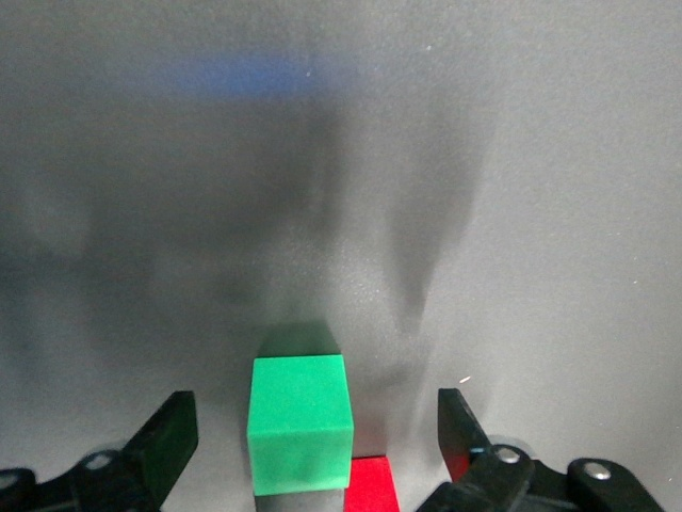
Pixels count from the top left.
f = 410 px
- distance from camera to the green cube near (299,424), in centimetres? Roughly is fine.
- 13 centimetres
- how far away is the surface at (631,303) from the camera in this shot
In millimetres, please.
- 172 millimetres
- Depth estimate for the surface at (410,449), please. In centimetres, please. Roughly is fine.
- 20 centimetres
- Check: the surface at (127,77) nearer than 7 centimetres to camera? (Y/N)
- N
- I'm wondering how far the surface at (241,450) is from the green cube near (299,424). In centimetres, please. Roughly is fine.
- 8 centimetres
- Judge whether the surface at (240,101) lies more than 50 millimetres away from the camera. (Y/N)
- Y
